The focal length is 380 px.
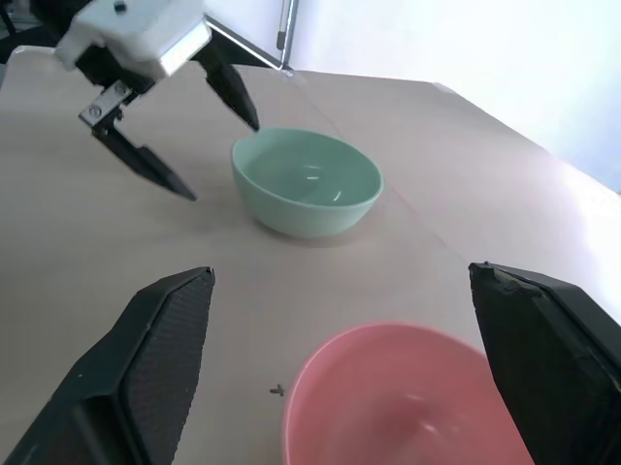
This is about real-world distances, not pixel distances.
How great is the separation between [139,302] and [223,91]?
0.224m

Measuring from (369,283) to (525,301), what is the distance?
231 millimetres

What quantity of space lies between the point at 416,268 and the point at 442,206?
4.88 inches

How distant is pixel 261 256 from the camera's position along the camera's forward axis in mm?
295

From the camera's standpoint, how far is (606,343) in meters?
0.060

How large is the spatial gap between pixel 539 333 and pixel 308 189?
308 millimetres

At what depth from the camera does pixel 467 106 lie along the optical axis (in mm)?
776

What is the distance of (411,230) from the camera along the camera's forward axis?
1.227 ft

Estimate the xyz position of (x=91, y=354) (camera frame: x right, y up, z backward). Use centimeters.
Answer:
(-3.5, -2.0, -6.3)

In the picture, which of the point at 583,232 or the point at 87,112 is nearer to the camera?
the point at 87,112

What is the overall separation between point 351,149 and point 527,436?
0.308m

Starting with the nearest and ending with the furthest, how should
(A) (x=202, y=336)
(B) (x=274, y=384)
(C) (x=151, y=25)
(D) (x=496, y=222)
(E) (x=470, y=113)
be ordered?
(A) (x=202, y=336)
(C) (x=151, y=25)
(B) (x=274, y=384)
(D) (x=496, y=222)
(E) (x=470, y=113)

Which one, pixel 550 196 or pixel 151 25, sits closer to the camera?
pixel 151 25

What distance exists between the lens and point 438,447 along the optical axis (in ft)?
0.679

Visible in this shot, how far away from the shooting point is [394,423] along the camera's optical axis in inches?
8.37

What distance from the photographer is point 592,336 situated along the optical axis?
2.44 inches

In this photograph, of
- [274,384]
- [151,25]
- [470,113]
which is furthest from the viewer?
[470,113]

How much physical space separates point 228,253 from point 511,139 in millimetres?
618

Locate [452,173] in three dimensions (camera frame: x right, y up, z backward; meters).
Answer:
(0.195, 0.077, -0.506)

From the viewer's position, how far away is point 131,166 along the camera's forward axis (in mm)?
249

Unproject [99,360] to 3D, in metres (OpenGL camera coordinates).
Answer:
(-0.033, -0.021, -0.061)

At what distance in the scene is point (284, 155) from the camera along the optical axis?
0.368 meters

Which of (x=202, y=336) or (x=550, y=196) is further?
(x=550, y=196)
